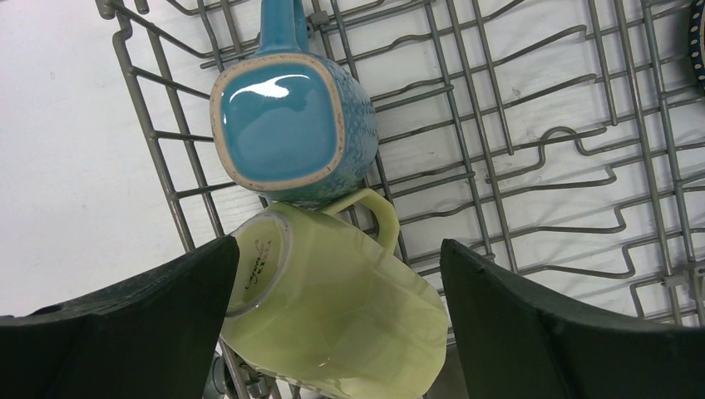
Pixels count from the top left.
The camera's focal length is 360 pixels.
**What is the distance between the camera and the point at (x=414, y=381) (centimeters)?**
18

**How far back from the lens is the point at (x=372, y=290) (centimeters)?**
15

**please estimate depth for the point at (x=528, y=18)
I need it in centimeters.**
23

